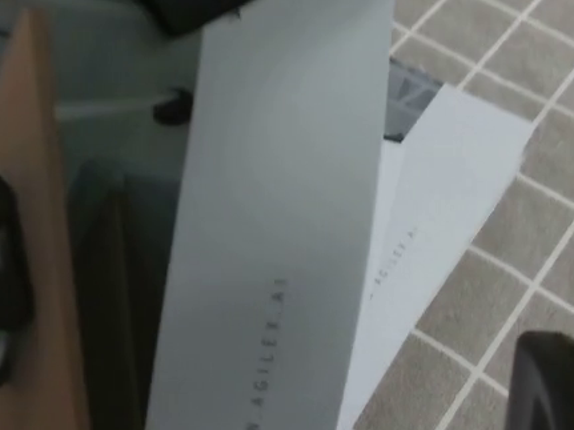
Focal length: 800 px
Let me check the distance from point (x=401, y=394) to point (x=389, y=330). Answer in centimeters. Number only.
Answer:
2.5
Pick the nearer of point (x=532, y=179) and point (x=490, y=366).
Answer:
point (x=490, y=366)
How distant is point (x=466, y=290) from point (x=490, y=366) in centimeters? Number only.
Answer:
3.5
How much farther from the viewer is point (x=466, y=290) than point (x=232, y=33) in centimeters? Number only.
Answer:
18.6
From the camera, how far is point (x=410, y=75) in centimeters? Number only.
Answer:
42.9
